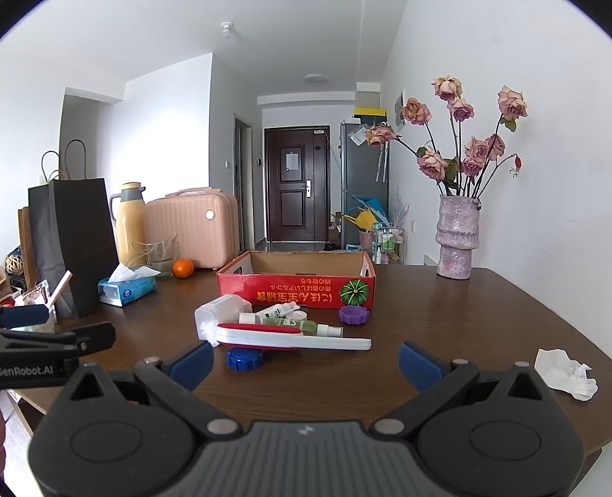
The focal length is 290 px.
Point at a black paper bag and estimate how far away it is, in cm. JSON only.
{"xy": [71, 226], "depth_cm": 48.6}
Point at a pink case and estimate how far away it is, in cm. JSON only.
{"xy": [202, 216], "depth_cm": 79.7}
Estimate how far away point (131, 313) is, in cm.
54.8
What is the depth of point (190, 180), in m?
2.878
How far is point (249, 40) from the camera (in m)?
2.214
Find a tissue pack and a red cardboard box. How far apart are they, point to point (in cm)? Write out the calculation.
Tissue pack: at (118, 294), depth ~ 56.3 cm
Red cardboard box: at (319, 280), depth ~ 55.8 cm
Difference in the image plane ~ 47.2 cm
Depth difference = 56.3 - 55.8 = 0.5 cm
Total distance = sqrt(difference in the image plane**2 + depth difference**2) = sqrt(47.2**2 + 0.5**2) = 47.2 cm
